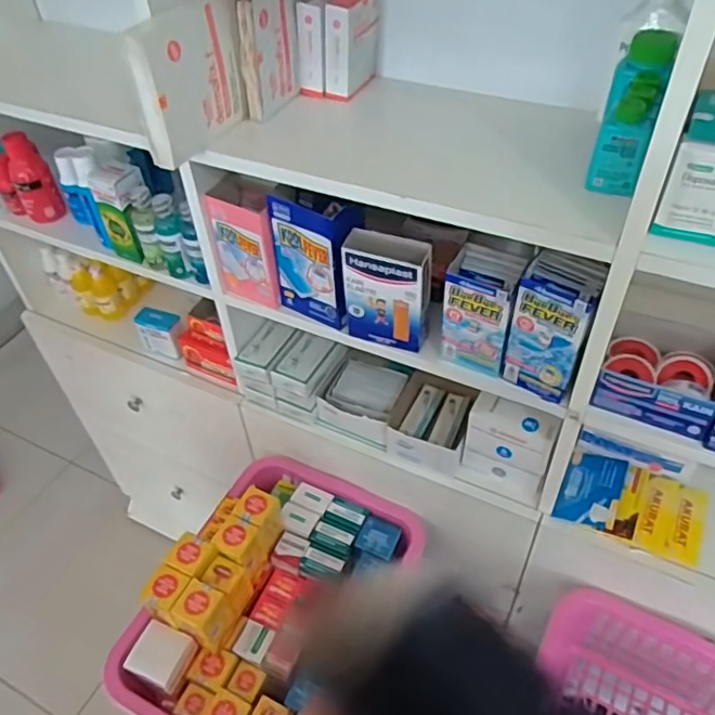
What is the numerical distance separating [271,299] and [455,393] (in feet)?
1.094

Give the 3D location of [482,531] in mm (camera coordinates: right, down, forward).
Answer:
(193, 268, 965)

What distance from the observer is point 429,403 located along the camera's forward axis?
0.963 meters

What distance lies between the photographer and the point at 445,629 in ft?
1.009

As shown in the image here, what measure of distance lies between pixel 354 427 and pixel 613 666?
1.664 feet

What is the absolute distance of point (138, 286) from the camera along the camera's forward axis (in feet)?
3.775

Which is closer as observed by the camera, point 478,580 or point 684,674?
point 684,674

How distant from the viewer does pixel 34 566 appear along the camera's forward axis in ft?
5.028

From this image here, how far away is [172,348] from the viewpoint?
42.71 inches

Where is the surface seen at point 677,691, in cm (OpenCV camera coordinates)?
(44.0, 45.9, 86.1)

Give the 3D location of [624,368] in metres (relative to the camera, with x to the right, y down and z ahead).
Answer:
(0.297, 0.013, 0.696)

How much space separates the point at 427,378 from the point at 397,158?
346mm

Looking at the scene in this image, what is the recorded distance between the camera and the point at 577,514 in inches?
32.50

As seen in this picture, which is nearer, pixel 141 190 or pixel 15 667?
pixel 141 190

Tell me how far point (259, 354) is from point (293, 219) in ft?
0.917

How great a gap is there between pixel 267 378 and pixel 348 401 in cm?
12.8

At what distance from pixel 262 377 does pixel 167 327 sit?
0.245 metres

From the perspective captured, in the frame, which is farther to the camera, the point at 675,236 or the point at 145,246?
the point at 145,246

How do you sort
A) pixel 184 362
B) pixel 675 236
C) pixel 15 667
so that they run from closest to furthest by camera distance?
pixel 675 236
pixel 184 362
pixel 15 667

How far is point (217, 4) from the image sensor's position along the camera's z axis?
642 millimetres

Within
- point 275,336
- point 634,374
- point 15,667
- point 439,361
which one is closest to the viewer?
point 634,374

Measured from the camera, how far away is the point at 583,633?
0.887m

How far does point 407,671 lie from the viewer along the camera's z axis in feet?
0.990
